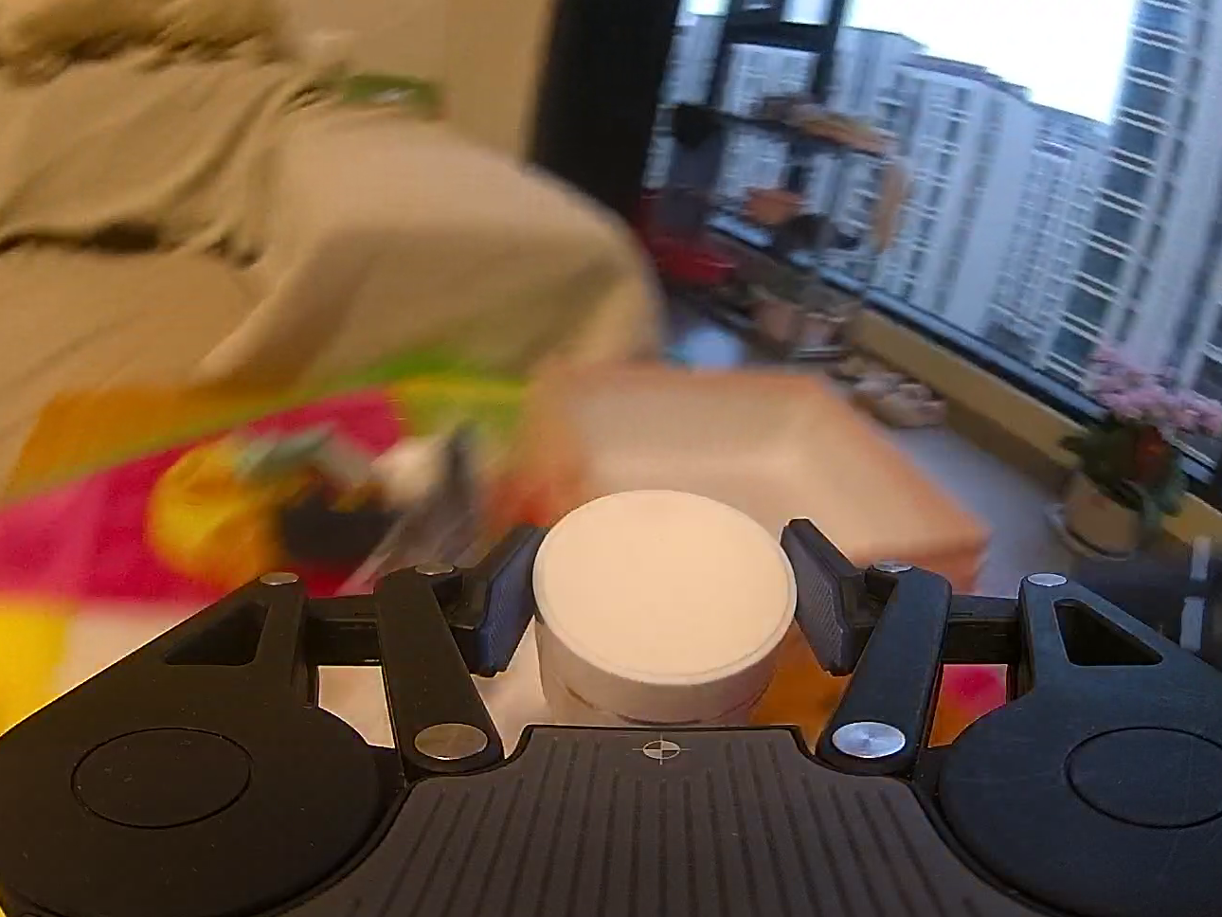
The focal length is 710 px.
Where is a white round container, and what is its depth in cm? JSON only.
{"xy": [654, 630], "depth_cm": 10.6}
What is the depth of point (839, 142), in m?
2.214
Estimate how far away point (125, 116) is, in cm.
74.9
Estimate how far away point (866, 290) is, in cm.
253.5
